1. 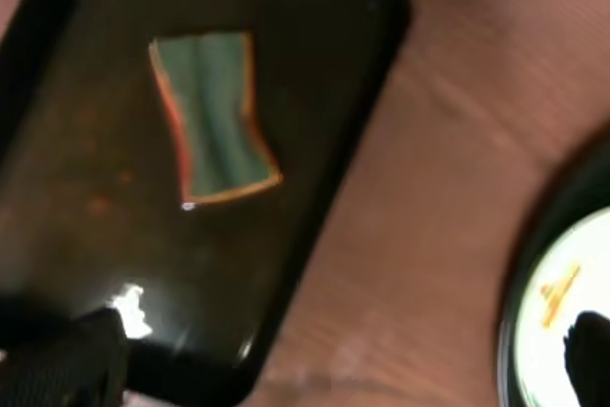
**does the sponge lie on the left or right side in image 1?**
Left

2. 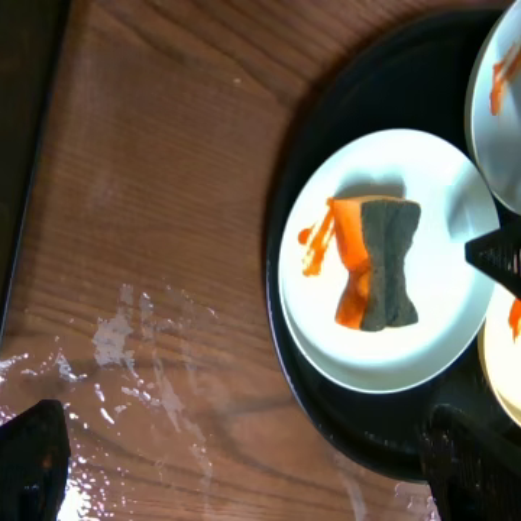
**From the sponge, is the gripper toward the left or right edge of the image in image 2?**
Left

